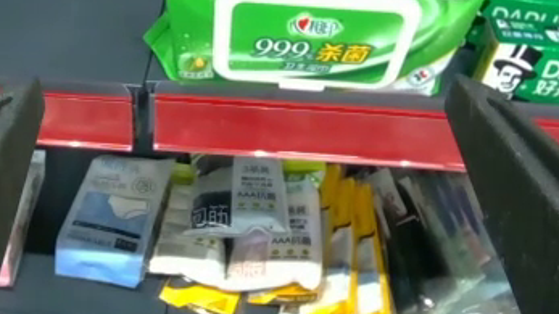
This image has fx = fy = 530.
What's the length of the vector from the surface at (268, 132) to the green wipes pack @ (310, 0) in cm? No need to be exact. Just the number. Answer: 10
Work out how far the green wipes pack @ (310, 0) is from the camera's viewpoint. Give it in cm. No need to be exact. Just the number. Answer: 30
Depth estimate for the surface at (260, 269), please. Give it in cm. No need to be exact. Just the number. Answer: 69
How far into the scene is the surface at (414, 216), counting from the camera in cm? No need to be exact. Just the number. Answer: 79
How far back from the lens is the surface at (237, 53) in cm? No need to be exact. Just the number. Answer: 33
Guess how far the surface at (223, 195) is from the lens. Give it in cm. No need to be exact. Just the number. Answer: 72
